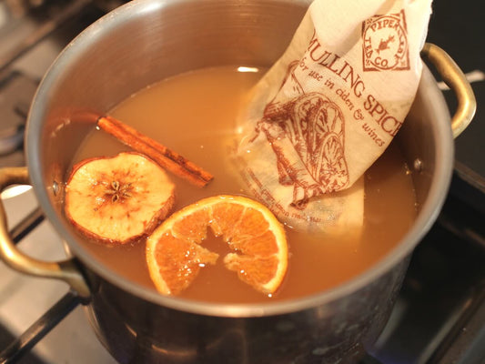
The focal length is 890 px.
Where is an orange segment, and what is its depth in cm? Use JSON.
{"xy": [234, 230], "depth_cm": 49.0}
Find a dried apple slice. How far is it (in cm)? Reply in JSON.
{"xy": [118, 197], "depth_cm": 49.9}
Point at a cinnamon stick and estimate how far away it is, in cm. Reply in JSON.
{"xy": [155, 151], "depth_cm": 54.1}
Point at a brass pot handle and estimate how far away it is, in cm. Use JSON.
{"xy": [454, 85], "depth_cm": 46.4}
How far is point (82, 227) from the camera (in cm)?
49.1
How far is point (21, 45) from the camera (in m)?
0.634
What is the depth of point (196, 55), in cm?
57.8
